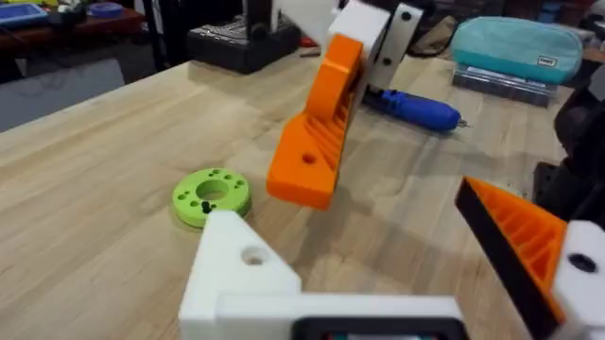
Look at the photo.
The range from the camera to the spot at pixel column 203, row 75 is 71.8 cm.
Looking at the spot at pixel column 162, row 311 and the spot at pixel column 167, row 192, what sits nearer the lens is the spot at pixel column 162, row 311.
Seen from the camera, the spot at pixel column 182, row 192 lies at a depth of 39.9 cm.
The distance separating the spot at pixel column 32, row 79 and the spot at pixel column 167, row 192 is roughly 122.4 cm.
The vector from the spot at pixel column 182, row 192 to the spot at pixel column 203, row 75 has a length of 39.7 cm.
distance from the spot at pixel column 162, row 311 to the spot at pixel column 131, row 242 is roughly 9.4 cm
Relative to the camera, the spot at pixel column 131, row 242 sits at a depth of 36.3 cm.
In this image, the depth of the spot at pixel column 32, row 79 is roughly 126.2 cm.
